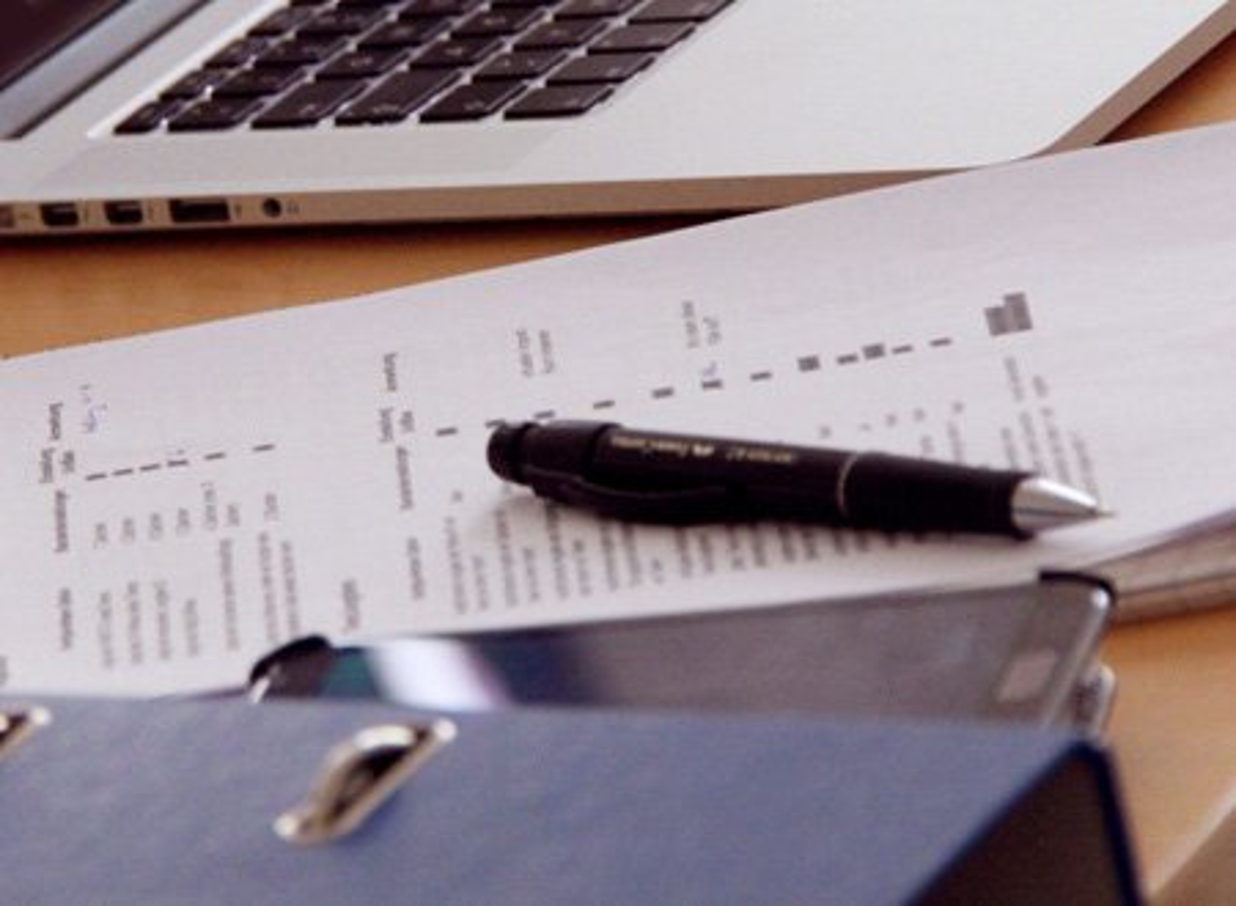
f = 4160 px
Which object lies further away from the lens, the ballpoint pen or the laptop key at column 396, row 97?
The laptop key
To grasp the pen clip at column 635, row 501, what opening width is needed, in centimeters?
Approximately 0.6 cm
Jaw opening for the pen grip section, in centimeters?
Approximately 1.4 cm
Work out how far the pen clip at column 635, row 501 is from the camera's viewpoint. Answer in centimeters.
Approximately 87.2 cm
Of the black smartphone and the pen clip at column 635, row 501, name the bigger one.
The black smartphone
